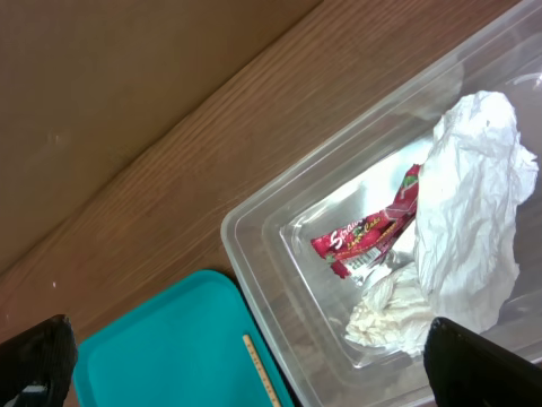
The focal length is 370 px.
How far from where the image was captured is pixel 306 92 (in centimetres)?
40.6

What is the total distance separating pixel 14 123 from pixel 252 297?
29.2 cm

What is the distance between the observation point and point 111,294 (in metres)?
0.504

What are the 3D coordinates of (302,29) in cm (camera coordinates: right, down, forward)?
(3.5, -19.6, 41.4)

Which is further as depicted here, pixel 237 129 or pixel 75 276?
pixel 75 276

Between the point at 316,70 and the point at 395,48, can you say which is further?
the point at 316,70

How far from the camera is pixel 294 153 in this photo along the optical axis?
40.7 centimetres

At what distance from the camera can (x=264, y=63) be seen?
431 mm

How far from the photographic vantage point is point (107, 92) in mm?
372

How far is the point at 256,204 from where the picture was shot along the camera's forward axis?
308mm

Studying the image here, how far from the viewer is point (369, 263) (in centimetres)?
34.6

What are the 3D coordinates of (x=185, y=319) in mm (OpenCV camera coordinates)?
(-105, 142, 444)

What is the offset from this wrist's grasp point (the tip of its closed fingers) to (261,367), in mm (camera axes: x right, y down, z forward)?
(-5, 143, 301)

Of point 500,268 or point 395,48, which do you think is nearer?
point 500,268

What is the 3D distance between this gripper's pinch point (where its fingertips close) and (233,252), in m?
0.217

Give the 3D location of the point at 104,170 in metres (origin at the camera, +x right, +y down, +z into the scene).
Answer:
(-0.230, -0.046, 0.491)

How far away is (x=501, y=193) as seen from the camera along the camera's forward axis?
272 millimetres

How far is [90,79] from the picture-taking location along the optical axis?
34.7 cm

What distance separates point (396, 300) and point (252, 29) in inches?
12.12

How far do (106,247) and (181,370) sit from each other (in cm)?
20.4

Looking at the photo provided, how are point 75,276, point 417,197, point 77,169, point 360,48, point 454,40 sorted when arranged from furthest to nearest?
point 75,276 > point 77,169 > point 360,48 > point 454,40 > point 417,197

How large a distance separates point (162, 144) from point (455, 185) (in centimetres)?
35.6

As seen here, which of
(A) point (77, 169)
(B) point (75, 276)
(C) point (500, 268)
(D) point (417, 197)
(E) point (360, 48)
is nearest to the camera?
(C) point (500, 268)

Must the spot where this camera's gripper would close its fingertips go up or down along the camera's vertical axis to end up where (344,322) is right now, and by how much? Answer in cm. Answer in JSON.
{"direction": "down", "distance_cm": 8.3}

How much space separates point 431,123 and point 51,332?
1.144 ft

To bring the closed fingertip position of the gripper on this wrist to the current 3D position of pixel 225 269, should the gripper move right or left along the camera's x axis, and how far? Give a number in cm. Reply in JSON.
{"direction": "left", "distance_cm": 4.8}

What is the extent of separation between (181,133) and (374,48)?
0.826 ft
